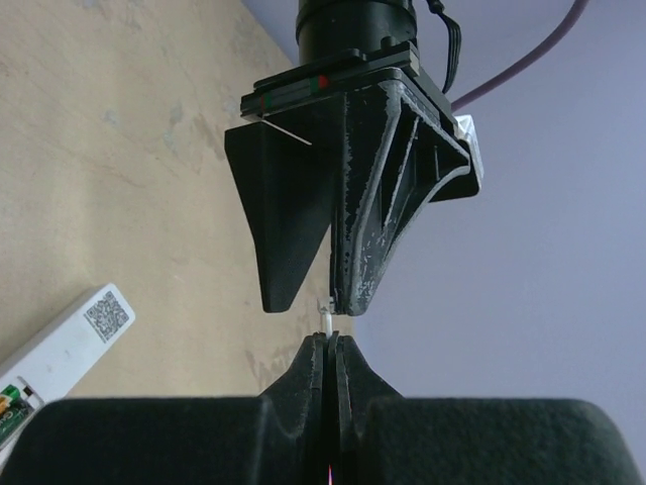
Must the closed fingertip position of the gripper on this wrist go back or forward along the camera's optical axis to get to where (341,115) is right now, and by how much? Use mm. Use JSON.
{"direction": "forward", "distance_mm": 26}

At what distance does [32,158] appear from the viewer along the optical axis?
309mm

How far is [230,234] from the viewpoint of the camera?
0.504 meters

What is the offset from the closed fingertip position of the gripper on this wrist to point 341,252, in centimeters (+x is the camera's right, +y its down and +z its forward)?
(0.4, -2.5, 0.6)

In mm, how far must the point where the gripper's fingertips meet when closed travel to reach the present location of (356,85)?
86

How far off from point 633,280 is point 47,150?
2.455 feet

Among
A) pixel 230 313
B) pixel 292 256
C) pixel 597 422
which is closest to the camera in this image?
pixel 597 422

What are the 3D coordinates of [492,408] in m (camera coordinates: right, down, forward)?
(0.013, 0.013, 0.033)

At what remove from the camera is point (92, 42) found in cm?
38.3

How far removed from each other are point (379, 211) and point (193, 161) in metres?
0.353

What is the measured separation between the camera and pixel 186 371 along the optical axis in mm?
393

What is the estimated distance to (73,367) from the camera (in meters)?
0.277

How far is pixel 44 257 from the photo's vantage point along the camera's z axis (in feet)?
0.985

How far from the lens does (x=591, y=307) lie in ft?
2.154

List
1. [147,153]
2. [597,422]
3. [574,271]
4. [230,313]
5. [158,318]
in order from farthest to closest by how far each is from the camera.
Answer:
[574,271]
[230,313]
[147,153]
[158,318]
[597,422]

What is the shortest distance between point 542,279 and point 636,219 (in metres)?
0.164

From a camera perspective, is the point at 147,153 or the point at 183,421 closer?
the point at 183,421

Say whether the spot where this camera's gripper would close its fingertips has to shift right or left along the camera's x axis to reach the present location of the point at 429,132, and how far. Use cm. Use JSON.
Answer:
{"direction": "right", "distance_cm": 4.2}

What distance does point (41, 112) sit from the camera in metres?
0.323

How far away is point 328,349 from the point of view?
0.116 meters

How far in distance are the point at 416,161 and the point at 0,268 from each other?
25.7 centimetres

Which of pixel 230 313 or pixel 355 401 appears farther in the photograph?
pixel 230 313

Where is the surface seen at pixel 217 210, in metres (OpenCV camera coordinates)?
(-0.117, -0.035, 0.494)

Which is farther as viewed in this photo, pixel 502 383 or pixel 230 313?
pixel 502 383

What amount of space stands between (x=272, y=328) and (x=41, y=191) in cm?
30.2

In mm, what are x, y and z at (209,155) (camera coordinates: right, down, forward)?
(-129, -99, 505)

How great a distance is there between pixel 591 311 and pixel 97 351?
0.670 meters
